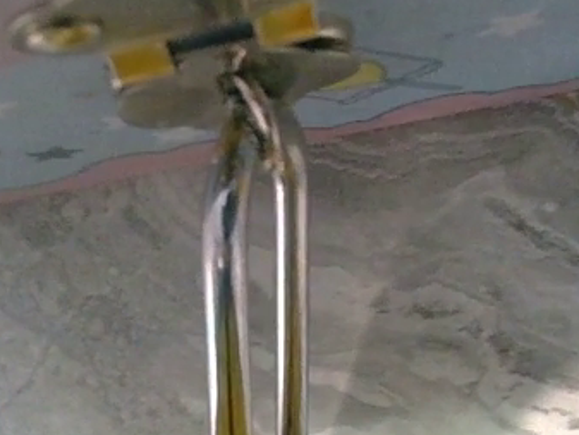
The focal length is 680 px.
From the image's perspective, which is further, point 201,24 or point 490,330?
point 490,330

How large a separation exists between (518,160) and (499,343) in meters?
0.028

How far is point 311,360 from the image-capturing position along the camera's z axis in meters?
0.104

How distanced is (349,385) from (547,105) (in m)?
0.052

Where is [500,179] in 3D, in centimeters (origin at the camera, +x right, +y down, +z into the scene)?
(3.2, -0.5, 10.4)

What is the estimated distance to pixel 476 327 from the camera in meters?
0.102

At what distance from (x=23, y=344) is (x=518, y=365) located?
7.9 cm

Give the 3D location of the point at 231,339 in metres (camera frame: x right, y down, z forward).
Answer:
(-0.006, 0.013, 0.071)

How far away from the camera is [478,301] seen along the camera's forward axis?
10.3cm

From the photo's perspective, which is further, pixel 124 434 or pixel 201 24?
pixel 124 434

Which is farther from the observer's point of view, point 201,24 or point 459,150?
point 459,150

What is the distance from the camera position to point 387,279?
10.4 cm

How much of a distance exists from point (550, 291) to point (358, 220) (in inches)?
1.20

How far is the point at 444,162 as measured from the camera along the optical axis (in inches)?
4.13

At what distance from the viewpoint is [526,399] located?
0.101 m

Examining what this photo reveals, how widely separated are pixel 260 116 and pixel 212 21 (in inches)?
0.61

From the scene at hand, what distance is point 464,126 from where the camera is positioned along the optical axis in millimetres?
105

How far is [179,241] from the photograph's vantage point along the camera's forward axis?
10.7 centimetres

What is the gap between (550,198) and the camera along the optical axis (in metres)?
0.103

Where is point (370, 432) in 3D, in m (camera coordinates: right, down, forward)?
(0.012, 0.033, 0.102)

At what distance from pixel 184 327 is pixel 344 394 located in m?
0.027
